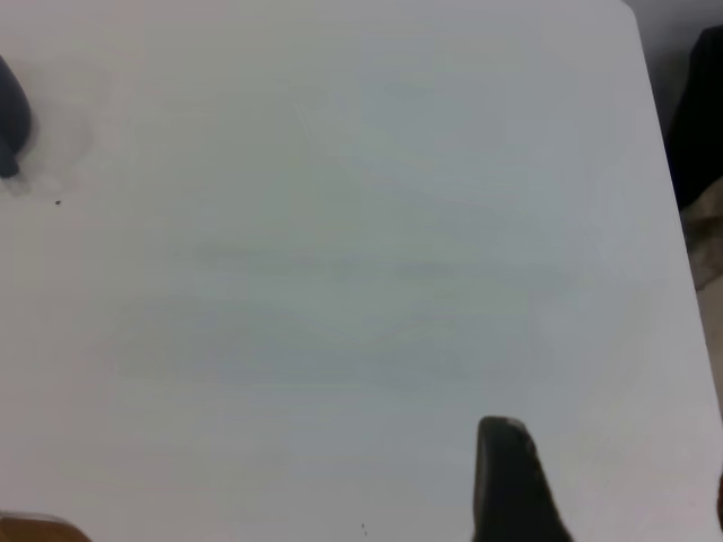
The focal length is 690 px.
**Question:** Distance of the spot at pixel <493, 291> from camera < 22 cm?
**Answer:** no

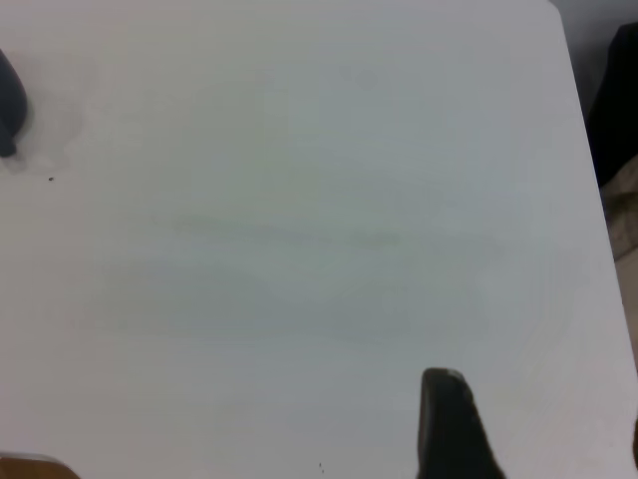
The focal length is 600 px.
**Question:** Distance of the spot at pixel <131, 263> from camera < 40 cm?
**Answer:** no

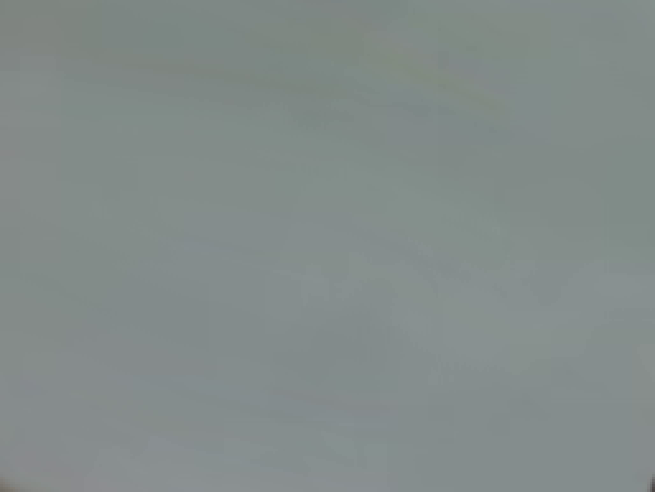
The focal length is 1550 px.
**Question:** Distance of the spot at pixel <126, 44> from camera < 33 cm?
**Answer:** no

